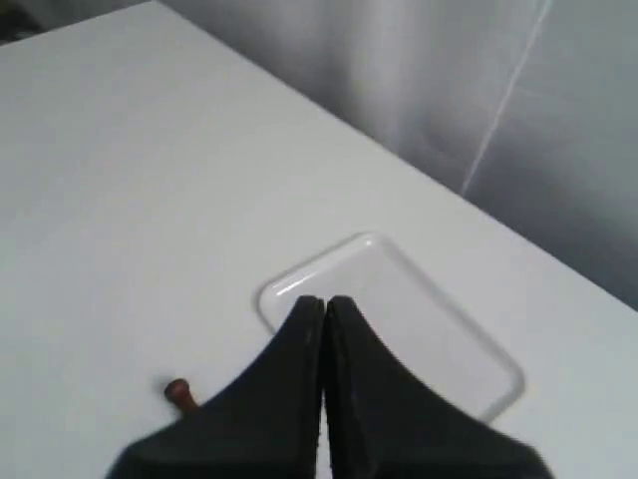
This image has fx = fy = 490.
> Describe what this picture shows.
A dark gripper reaches over a white surface that holds a shallow white tray and a small dark reddish object, with a grey surface behind.
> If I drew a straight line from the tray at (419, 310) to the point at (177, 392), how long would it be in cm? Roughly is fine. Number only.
28
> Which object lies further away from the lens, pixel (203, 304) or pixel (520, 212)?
pixel (520, 212)
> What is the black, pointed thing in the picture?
It is the gripper, with its two dark fingers close together.
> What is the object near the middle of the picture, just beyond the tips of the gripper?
It is a shallow white tray with rounded corners.
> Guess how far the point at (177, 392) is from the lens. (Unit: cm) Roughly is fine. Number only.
47
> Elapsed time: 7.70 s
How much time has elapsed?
The elapsed time is 7.70 s.
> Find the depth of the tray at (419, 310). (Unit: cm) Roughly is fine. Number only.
57
